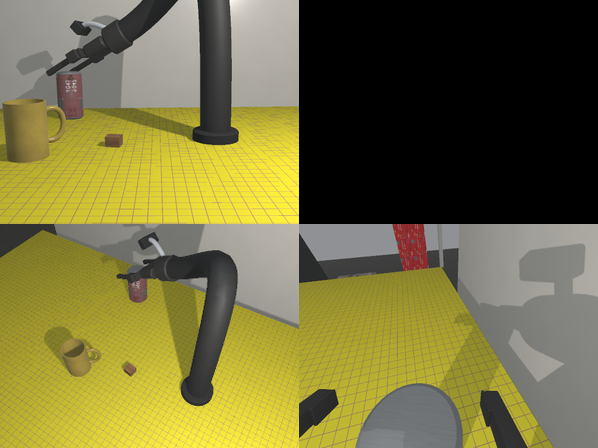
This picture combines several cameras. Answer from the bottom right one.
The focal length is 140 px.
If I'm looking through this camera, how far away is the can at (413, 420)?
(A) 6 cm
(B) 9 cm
B
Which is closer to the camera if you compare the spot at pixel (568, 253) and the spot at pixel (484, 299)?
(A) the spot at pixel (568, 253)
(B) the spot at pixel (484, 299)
A
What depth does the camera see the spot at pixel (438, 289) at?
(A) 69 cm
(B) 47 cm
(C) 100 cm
B
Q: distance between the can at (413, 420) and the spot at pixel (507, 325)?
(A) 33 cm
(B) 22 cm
A
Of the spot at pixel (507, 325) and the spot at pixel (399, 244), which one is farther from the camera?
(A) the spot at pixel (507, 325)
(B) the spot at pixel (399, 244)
B
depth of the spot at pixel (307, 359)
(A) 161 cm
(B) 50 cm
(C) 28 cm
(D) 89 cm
C
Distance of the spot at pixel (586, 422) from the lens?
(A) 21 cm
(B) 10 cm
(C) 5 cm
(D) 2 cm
A
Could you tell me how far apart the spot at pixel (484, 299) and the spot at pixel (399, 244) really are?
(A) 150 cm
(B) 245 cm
A
